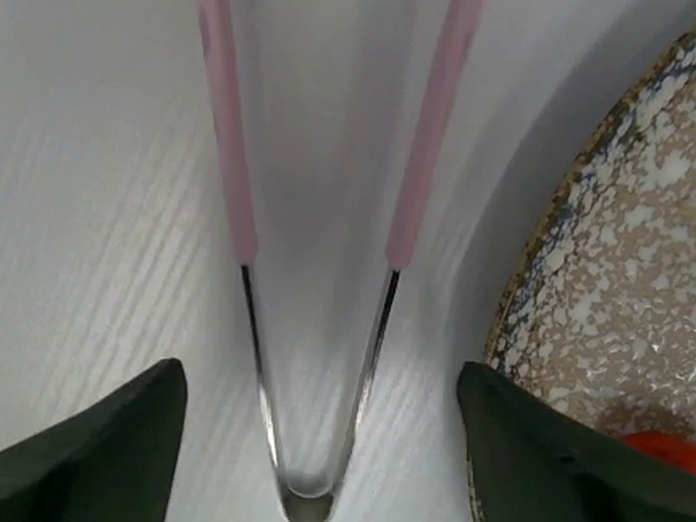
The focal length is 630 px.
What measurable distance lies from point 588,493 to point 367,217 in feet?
0.366

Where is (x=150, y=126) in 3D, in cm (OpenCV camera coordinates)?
(-5.3, -3.6, 17.0)

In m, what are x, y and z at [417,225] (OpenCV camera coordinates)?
(0.019, -0.010, 0.179)

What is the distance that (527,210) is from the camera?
180 mm

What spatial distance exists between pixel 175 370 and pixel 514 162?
10.6cm

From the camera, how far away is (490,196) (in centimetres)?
17.8

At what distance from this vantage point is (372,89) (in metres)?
0.171

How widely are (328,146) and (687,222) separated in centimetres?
10.1

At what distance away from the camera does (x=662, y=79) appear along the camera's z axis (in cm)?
15.5

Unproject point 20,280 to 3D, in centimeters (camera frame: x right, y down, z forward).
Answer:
(-9.3, 0.6, 17.6)

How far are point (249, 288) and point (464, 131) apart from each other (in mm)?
74

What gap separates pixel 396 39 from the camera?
0.553 ft

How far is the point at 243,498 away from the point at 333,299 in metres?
0.070

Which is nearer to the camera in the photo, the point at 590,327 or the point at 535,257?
the point at 535,257

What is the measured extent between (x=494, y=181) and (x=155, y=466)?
0.115m

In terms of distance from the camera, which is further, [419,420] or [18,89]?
[419,420]

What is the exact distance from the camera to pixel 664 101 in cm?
15.9

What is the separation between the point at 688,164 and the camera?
0.172 metres

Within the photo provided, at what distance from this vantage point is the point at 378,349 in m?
0.186

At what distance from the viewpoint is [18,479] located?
77mm
